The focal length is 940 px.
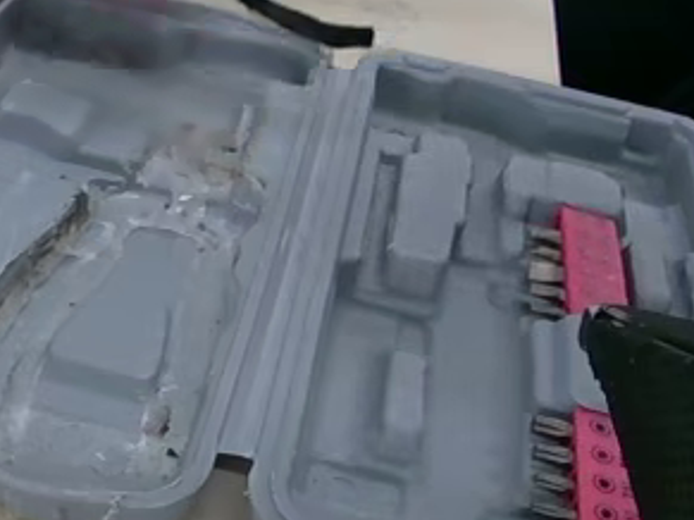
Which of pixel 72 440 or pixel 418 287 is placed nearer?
pixel 72 440

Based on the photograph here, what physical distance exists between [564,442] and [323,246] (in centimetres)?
7.6

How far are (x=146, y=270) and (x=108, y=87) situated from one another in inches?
3.47

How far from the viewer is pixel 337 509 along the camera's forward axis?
193mm

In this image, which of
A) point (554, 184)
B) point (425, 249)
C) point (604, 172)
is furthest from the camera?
point (604, 172)

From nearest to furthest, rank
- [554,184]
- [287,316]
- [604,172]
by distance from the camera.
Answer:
1. [287,316]
2. [554,184]
3. [604,172]

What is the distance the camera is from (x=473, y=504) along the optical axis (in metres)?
0.213

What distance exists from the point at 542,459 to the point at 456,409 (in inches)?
0.88

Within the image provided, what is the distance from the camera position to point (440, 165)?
28.7cm

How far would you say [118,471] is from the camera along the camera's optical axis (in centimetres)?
20.1

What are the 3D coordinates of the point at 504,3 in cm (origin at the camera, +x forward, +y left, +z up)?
(42.3, -6.7, 11.2)

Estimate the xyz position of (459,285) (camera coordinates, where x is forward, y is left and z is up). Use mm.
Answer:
(261, -29, -7)

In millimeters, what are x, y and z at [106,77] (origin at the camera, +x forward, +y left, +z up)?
(306, 82, 62)

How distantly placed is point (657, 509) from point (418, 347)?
149 mm

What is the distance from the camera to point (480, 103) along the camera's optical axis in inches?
12.81

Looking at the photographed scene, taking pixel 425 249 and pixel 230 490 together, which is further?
pixel 425 249

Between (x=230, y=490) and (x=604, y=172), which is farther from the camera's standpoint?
(x=604, y=172)

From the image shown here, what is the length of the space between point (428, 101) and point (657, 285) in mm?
100

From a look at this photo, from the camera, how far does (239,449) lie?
19.6 cm

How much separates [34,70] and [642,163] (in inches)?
8.12

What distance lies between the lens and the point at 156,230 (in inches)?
10.08

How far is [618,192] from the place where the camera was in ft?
0.966

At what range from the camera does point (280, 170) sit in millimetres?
278
